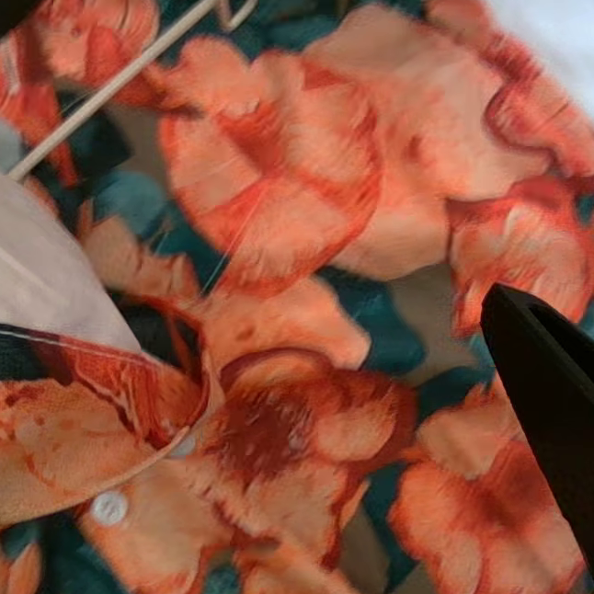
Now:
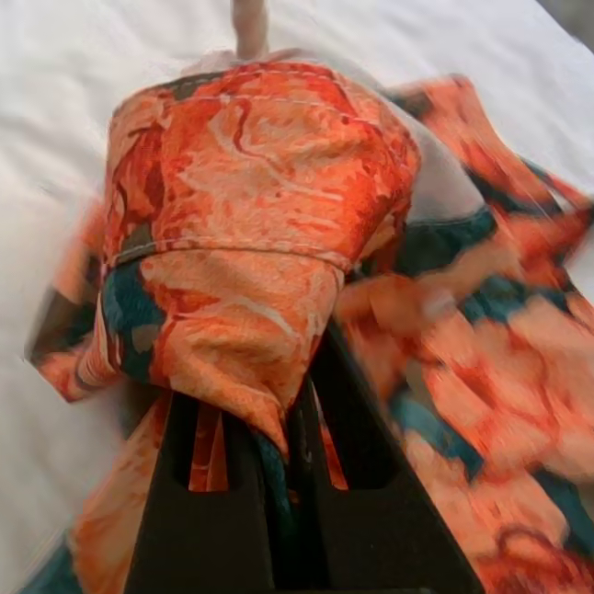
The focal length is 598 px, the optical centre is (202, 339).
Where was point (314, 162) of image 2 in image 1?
moved
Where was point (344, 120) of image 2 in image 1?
moved
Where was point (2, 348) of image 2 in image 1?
out of view
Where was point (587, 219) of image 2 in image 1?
out of view
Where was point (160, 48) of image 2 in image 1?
out of view
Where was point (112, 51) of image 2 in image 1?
out of view
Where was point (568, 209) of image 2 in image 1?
out of view
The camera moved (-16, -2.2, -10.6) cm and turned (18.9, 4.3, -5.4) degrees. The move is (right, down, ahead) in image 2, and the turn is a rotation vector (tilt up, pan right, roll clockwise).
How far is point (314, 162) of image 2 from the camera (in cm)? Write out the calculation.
Match in image 1: it moved, so can't triangulate
Depth ~ 8.8 cm
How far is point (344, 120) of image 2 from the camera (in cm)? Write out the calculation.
Match in image 1: it moved, so can't triangulate
Depth ~ 9.1 cm
